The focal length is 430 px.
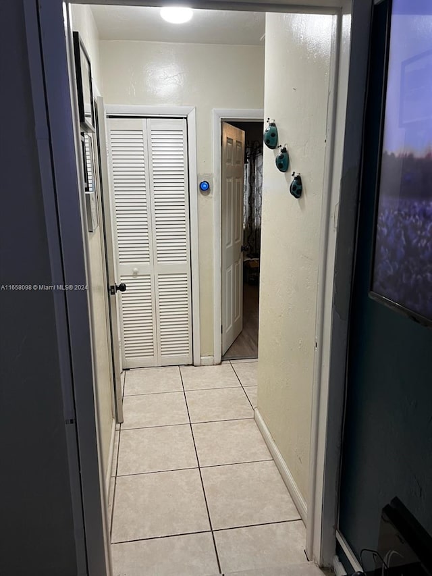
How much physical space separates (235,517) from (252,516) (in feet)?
0.25

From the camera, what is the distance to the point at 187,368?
371 centimetres

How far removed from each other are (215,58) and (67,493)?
3039mm

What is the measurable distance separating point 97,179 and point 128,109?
1.05m

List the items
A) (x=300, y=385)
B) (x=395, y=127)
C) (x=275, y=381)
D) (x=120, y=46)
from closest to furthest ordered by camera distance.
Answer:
(x=395, y=127) < (x=300, y=385) < (x=275, y=381) < (x=120, y=46)

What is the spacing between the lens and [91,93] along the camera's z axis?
212cm

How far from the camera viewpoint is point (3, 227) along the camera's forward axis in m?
1.31

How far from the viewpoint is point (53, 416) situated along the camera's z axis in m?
1.46

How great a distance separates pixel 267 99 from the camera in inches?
93.4

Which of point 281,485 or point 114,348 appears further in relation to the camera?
point 114,348

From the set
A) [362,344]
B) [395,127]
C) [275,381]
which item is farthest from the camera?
[275,381]

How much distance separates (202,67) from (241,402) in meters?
2.50

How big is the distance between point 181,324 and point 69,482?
220cm

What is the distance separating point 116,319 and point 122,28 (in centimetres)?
193

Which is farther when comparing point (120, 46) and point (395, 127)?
point (120, 46)

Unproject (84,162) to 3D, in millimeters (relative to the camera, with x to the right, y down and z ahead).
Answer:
(-500, -476, 1637)

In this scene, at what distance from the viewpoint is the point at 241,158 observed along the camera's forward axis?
410 centimetres

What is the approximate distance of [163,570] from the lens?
5.73 ft

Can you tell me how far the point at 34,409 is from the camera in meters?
1.45

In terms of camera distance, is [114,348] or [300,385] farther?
[114,348]

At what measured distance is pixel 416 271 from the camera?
1.07 metres

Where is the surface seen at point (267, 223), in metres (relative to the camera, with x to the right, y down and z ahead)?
(0.29, -0.37, 2.46)

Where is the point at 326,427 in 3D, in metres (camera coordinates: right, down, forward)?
(0.41, 0.51, 1.59)
